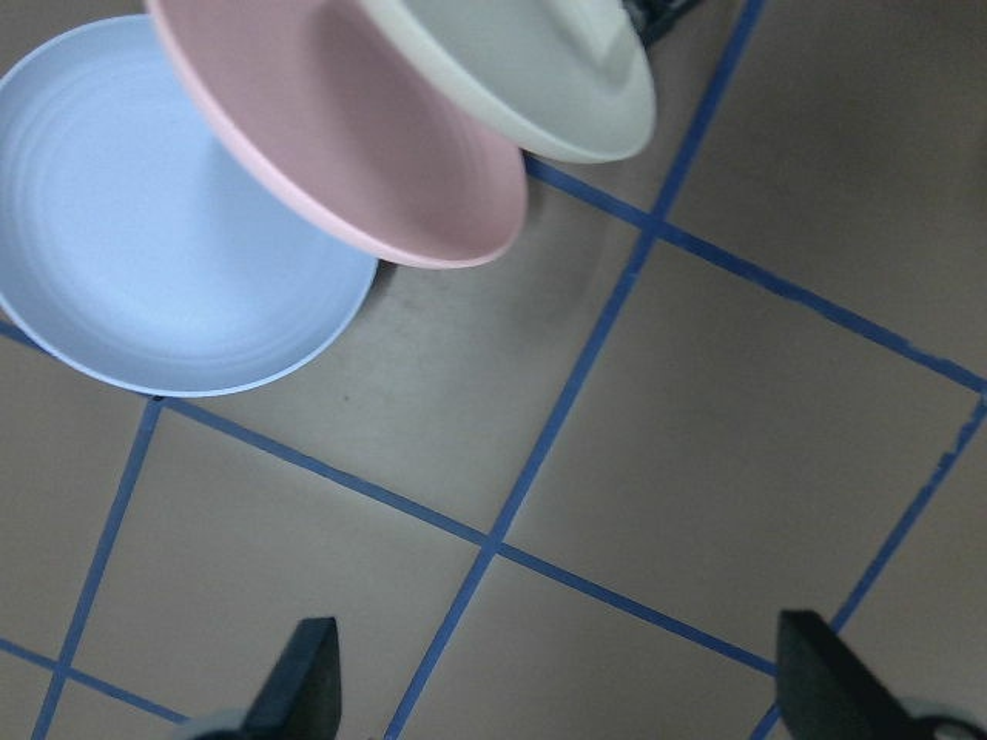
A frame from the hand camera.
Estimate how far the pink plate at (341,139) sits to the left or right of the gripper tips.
8.3 centimetres left, roughly.
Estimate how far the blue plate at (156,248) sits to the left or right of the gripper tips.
20.8 centimetres left, roughly.
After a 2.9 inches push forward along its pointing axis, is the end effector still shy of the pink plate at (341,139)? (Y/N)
Y
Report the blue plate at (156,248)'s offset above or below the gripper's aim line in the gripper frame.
You'd move 9.9 centimetres up.
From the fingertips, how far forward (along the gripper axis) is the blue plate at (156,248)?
Looks like 25.7 centimetres.
